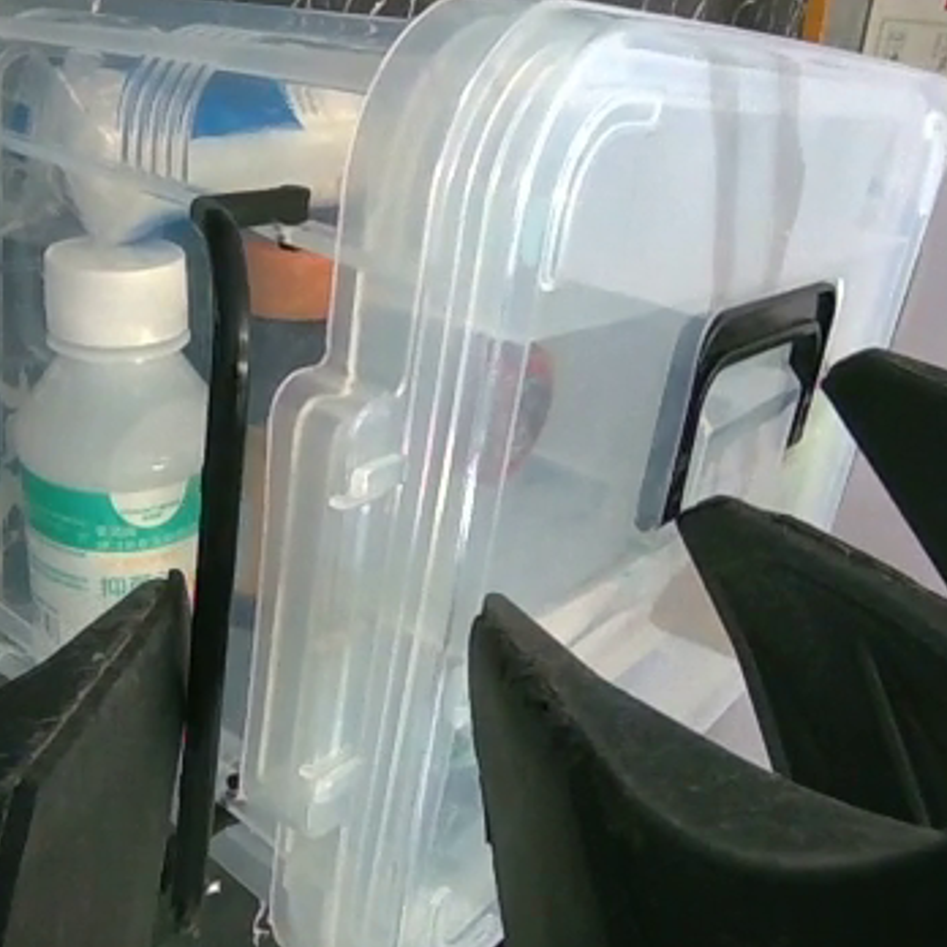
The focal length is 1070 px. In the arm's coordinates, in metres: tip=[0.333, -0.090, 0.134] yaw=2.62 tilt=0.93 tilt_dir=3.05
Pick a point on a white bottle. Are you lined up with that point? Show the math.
White bottle: pixel (112, 425)
Where the gripper would land if lowered straight down: (323, 603)
Offset right in the picture ≈ 0.026 m, after correcting for the viewing angle (in raw pixels, the point is left of the landing spot)
Offset up in the picture ≈ -0.009 m, after correcting for the viewing angle (in raw pixels, the point is above the landing spot)
Picture right, in the arm's axes = (cos(yaw), sin(yaw)) = (cos(2.62), sin(2.62)) = (-0.867, 0.498)
Picture up, in the arm's axes = (-sin(yaw), cos(yaw)) = (-0.498, -0.867)
Move = offset right * picture right + offset up * picture up = 0.026 * (-0.867, 0.498) + (-0.009) * (-0.498, -0.867) = (-0.018, 0.021) m
Target = tip + move = (0.333, -0.090) + (-0.018, 0.021) = (0.315, -0.069) m
Length of the move = sqrt((-0.018)^2 + 0.021^2) = 0.028 m
Lined up (within 0.02 m)? 0.028 >= 0.02, so no
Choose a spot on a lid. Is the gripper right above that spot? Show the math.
Lid: pixel (118, 297)
Where the gripper would land if lowered straight down: (323, 603)
Offset right in the picture ≈ 0.031 m, after correcting for the viewing angle (in raw pixels, the point is left of the landing spot)
Offset up in the picture ≈ 0.017 m
Picture right, in the arm's axes = (cos(yaw), sin(yaw)) = (cos(2.62), sin(2.62)) = (-0.867, 0.498)
Picture up, in the arm's axes = (-sin(yaw), cos(yaw)) = (-0.498, -0.867)
Move = offset right * picture right + offset up * picture up = 0.031 * (-0.867, 0.498) + 0.017 * (-0.498, -0.867) = (-0.035, 0.001) m
Target = tip + move = (0.333, -0.090) + (-0.035, 0.001) = (0.298, -0.089) m
Length of the move = sqrt((-0.035)^2 + 0.001^2) = 0.035 m
Lined up (within 0.02 m)? 0.035 >= 0.02, so no
